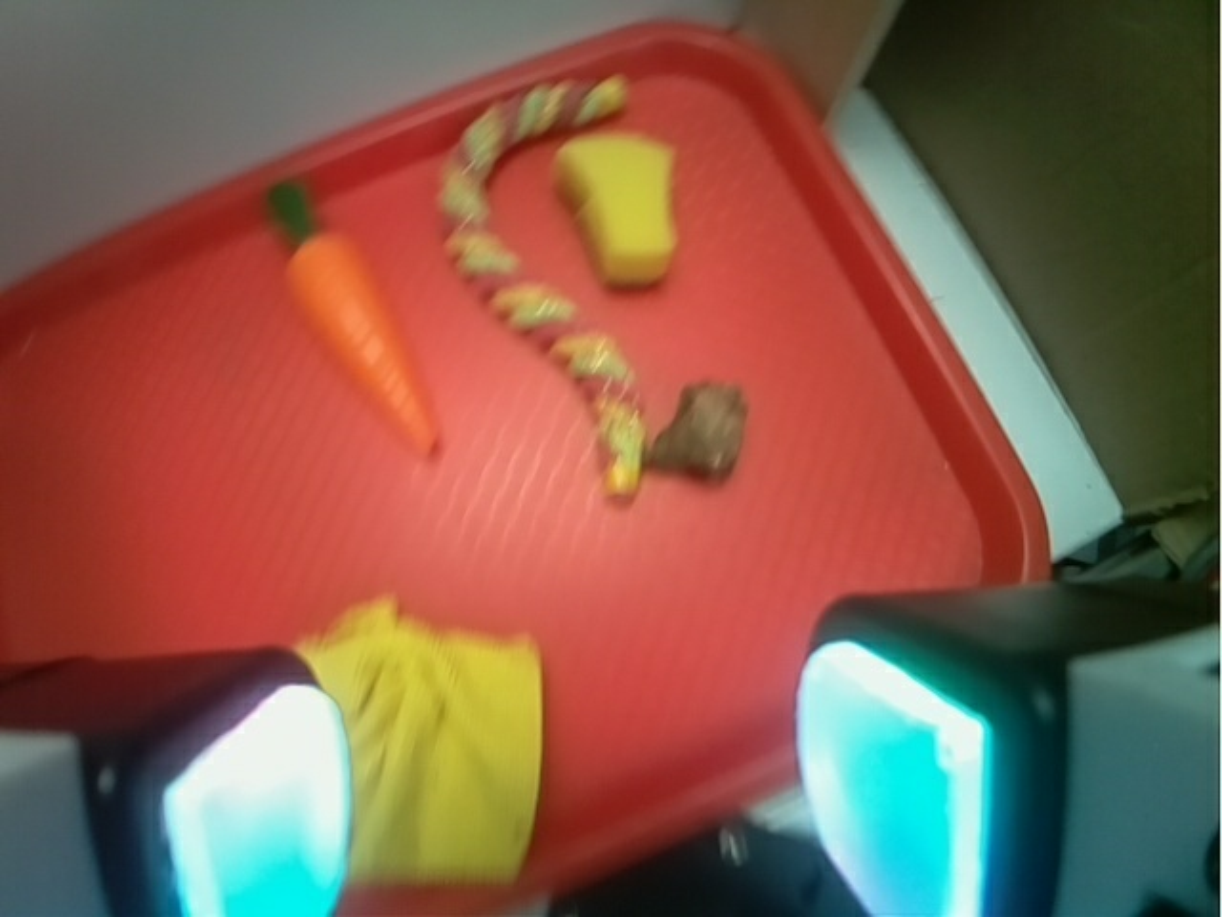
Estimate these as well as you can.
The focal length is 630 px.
the yellow sponge @ <619, 209> distance to camera: 24 centimetres
the yellow sponge @ <619, 209> grasp width: 4 centimetres
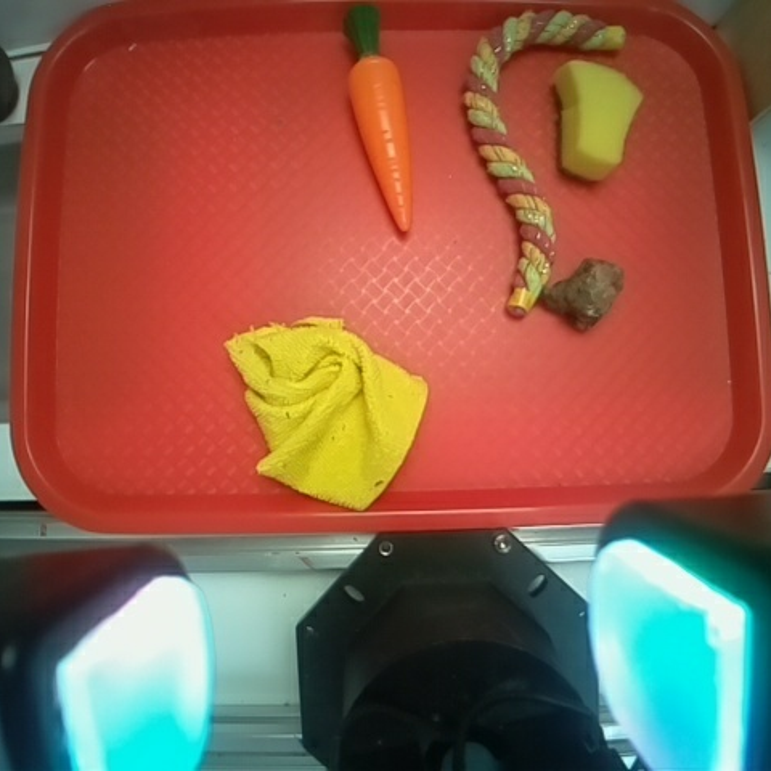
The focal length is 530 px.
the yellow cloth @ <328, 410> distance to camera: 26 centimetres
the sponge @ <593, 121> grasp width: 4 centimetres
